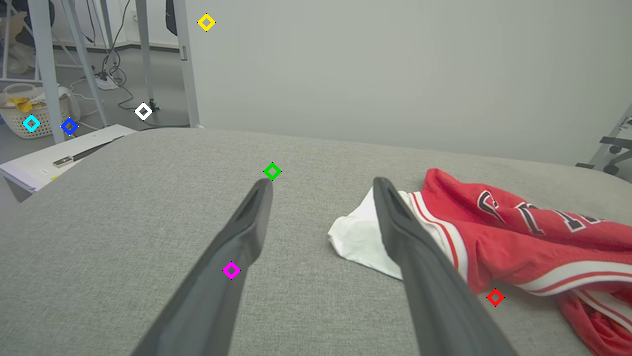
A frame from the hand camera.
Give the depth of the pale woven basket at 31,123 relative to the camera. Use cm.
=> 88.8 cm
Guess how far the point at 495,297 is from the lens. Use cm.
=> 22.3 cm
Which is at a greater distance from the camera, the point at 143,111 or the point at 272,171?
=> the point at 143,111
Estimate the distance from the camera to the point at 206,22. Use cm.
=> 54.4 cm
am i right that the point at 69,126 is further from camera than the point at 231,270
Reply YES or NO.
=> YES
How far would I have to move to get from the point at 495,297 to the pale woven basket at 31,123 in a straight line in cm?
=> 144.1 cm
